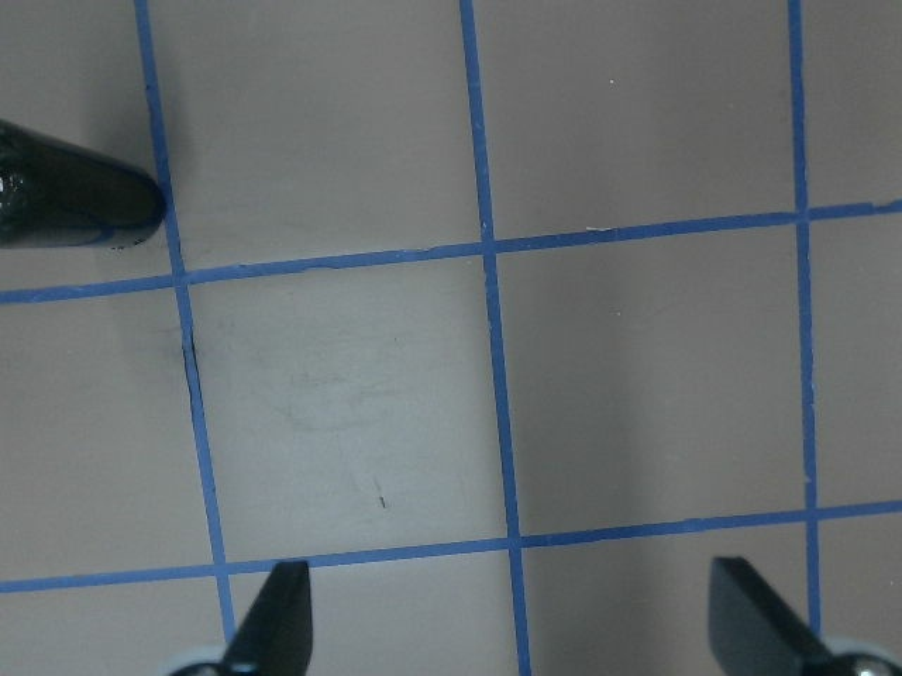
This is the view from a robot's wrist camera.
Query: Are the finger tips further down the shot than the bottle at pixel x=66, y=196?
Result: yes
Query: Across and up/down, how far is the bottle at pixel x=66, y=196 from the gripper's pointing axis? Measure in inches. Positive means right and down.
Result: (-9.4, -4.6)
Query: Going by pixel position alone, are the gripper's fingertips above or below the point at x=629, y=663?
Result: above
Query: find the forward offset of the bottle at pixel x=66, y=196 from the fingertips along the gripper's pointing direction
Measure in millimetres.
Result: 234
